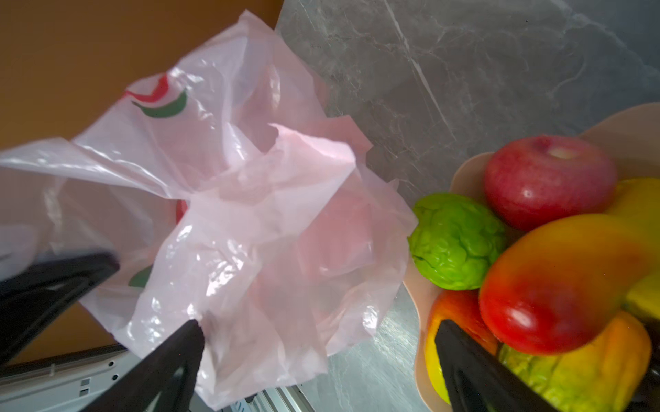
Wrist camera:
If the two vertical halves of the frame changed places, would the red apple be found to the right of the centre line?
no
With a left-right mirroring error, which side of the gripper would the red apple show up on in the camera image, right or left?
left
